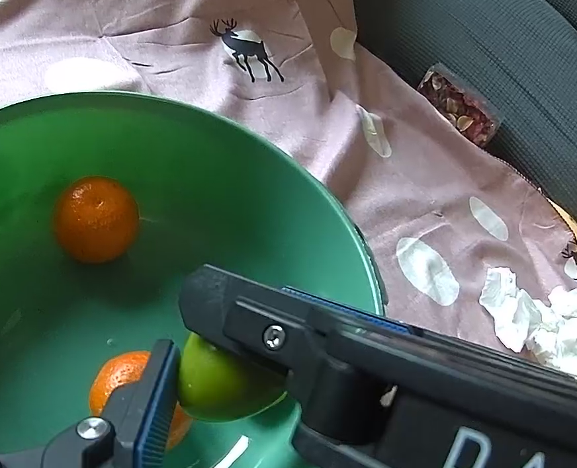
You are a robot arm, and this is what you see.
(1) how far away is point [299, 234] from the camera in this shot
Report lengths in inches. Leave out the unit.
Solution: 8
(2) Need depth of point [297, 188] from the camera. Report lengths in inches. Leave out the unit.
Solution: 8
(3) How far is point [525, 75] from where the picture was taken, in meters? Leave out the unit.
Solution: 0.51
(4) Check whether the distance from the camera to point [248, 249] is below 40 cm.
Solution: Yes.
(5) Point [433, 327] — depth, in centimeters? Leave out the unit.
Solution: 28
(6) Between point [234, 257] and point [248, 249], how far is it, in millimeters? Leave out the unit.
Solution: 9
